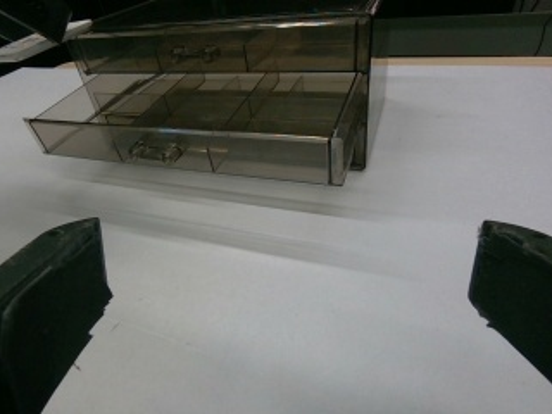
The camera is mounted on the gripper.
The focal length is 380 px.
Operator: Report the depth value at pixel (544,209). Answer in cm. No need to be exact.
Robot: 22
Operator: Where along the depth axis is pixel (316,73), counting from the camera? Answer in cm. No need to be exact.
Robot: 24
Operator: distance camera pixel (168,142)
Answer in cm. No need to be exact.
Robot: 22
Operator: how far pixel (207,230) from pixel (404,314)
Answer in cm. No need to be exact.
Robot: 12
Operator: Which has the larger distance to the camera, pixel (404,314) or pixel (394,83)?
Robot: pixel (394,83)
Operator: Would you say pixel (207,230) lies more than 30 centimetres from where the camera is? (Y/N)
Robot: N
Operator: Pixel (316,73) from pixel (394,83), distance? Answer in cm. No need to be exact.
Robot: 18
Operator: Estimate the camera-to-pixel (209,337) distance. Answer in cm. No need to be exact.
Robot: 18
